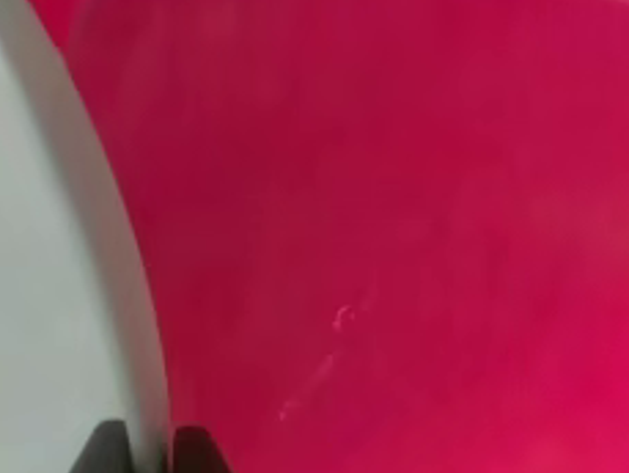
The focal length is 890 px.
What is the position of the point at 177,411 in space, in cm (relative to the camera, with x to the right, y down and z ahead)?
(-3.8, 4.7, 24.4)

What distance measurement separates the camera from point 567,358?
258mm

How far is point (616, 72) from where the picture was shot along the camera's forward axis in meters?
0.265

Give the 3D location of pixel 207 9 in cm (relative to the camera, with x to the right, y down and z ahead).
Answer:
(-3.1, -6.5, 25.1)

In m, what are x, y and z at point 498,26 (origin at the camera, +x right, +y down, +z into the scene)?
(0.051, -0.060, 0.262)

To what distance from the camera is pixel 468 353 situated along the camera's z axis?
0.255m

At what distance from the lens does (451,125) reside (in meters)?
0.258

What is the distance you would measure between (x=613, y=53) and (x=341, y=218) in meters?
0.090

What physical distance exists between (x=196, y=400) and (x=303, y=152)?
7.4 cm

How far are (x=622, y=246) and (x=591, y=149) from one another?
0.027 meters

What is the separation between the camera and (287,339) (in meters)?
0.249

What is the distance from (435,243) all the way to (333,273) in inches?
1.14

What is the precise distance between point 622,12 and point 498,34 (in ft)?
0.118

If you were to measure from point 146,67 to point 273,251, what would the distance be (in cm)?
6.3

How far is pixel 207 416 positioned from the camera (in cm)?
24.5

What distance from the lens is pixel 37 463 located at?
0.108 meters

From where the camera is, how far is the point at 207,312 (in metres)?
0.246

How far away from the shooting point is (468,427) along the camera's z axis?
0.831ft
